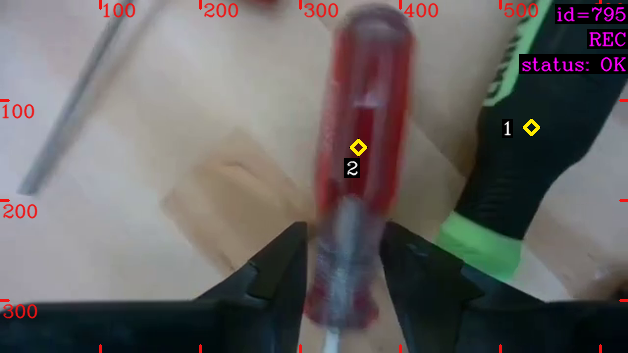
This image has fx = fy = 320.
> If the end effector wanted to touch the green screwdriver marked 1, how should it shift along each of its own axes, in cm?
right by 4.6 cm, up by 4.0 cm, back by 1.5 cm
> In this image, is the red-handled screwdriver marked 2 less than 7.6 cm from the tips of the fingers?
yes
